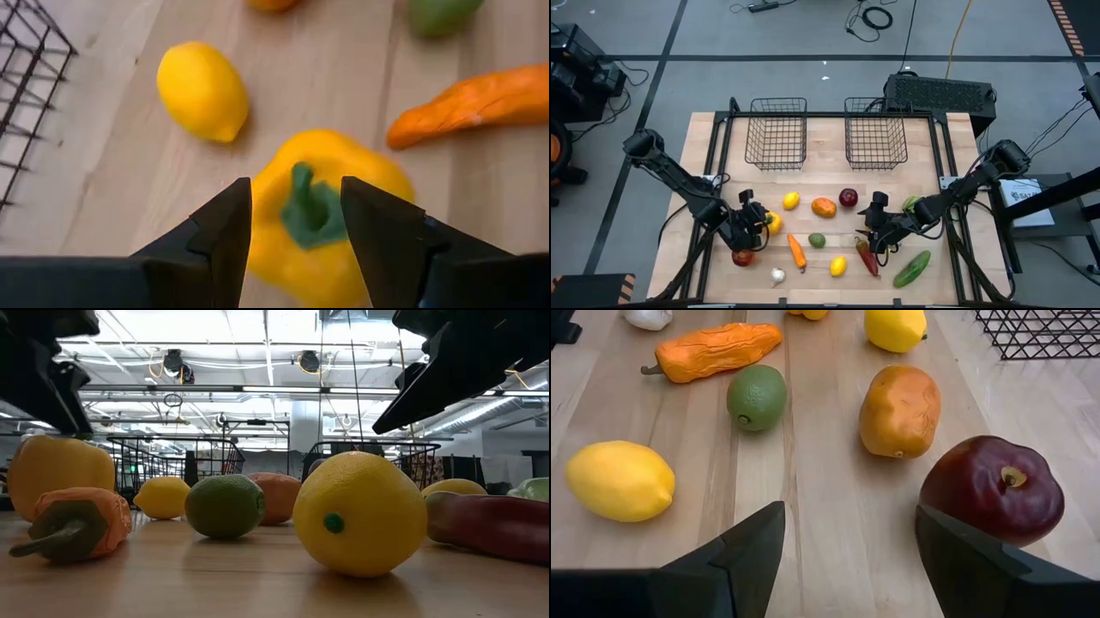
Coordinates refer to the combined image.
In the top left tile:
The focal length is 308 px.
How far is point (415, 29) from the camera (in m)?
0.21
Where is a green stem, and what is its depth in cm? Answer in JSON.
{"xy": [325, 208], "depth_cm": 12.2}
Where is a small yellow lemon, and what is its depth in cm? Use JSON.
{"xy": [202, 92], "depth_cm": 17.3}
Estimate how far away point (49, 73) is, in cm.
24.8
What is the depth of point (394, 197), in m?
0.09
